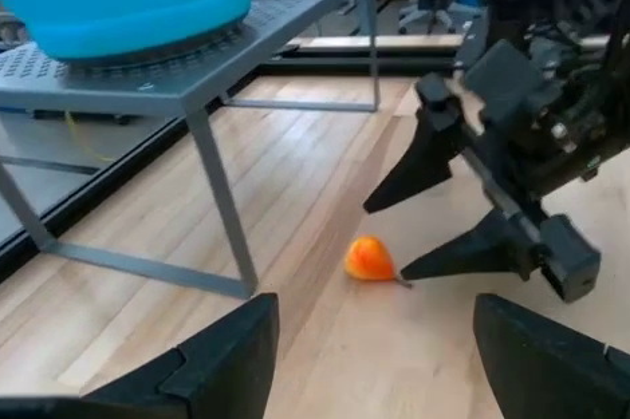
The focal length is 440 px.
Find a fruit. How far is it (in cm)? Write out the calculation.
Pixel: (371, 259)
Edges: (376, 280), (381, 241)
Size in the image = √((381 - 376)² + (280 - 241)²) = 39 px
Actual size ≈ 2.7 cm
Distance = focal length · actual size / size in the image = 440 · 2.7 / 39 = 30.5 cm
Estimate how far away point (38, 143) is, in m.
2.746
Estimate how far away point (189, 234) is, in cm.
38.7
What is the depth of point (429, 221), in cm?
35.8
